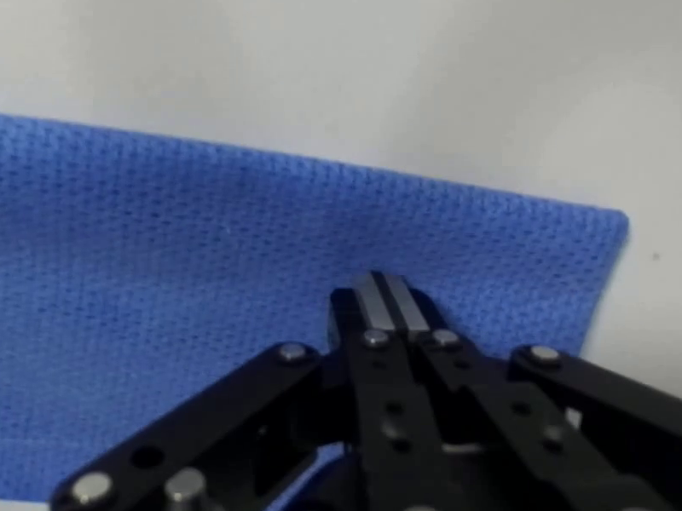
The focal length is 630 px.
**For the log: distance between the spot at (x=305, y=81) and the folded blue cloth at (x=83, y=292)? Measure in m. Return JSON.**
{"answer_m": 0.085}

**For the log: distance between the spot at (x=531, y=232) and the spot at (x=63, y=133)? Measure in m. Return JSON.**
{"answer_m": 0.126}

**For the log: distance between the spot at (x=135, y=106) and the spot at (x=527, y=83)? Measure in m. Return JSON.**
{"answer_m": 0.101}

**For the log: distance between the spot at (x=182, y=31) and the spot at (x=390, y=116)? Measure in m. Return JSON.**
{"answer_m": 0.057}

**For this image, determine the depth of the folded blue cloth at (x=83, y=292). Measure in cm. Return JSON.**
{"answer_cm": 17.0}

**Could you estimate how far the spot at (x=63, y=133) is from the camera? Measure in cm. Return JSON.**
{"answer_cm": 15.0}

